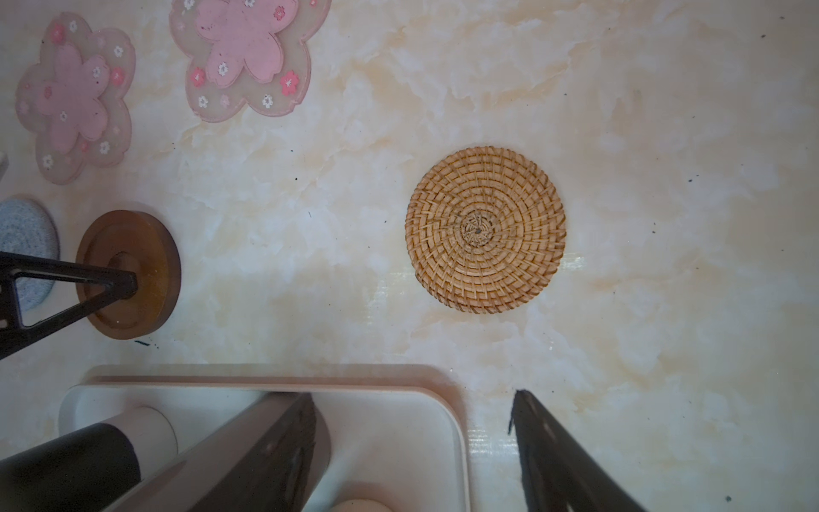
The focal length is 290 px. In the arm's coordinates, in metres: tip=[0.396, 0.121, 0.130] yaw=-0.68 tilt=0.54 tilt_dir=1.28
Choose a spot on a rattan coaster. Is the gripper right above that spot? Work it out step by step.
Rattan coaster: at (486, 228)
Going straight down, the gripper lands at: (445, 324)
Gap right in the picture ≈ 0.029 m
Gap up in the picture ≈ 0.064 m
Picture right, in the arm's axes = (cos(yaw), sin(yaw)) = (cos(-0.68), sin(-0.68)) = (0.778, -0.629)
Picture up, in the arm's axes = (-sin(yaw), cos(yaw)) = (0.629, 0.778)
Move = gap right × picture right + gap up × picture up = 0.029 × (0.778, -0.629) + 0.064 × (0.629, 0.778) = (0.063, 0.032) m
New position = tip + move = (0.396, 0.121) + (0.063, 0.032) = (0.459, 0.153) m
Distance to move = √(0.063² + 0.032²) = 0.071 m
Lined up (within 0.02 m)? 0.071 ≥ 0.02, so no
